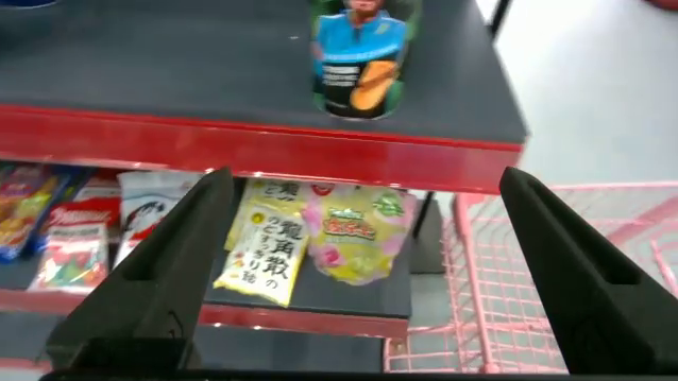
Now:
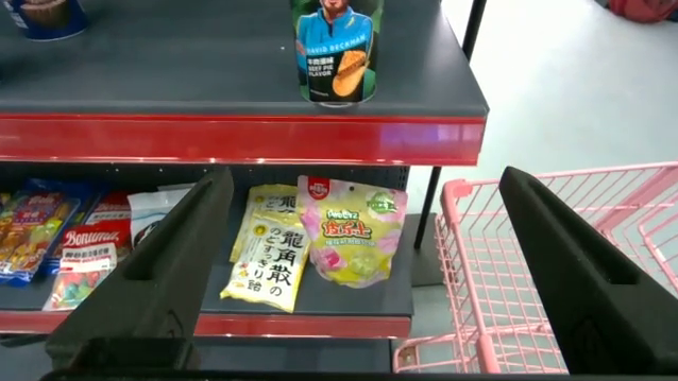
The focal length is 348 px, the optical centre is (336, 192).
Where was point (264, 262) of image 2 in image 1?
[260, 253]
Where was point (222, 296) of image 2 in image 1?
[215, 286]
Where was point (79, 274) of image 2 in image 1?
[66, 254]
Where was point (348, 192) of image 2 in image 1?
[353, 191]
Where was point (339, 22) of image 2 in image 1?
[368, 28]
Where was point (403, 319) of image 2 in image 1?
[400, 321]
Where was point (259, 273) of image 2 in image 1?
[255, 264]
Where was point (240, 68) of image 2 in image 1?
[245, 61]
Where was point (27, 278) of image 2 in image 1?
[12, 255]
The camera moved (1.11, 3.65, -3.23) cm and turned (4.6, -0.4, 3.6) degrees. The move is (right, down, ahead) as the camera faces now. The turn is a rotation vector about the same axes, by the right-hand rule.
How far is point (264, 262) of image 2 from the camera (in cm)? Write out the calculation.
Same point in image 1: (260, 253)
Lens distortion: small
Without the rotation = (260, 253) rotated by (-4.6, 0.4, -3.6) degrees = (266, 287)
Parallax in y = 287 - 262 = 25 px
Pixels from centre = 287 - 192 = 95 px
Depth = (focal length * move down - pixels from centre * move ahead) / parallax = (348 * 3.65 - 95 * (-3.23)) / 25 = (1270.2 - (-306.85)) / 25 = 1577.05 / 25 = 63.1 cm
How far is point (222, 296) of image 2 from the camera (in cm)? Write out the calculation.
Same point in image 1: (215, 286)
Lens distortion: small
Without the rotation = (215, 286) rotated by (-4.6, 0.4, -3.6) degrees = (222, 324)
Parallax in y = 324 - 296 = 28 px
Pixels from centre = 324 - 192 = 132 px
Depth = (focal length * move down - pixels from centre * move ahead) / parallax = (348 * 3.65 - 132 * (-3.23)) / 28 = (1270.2 - (-426.36)) / 28 = 1696.56 / 28 = 60.6 cm
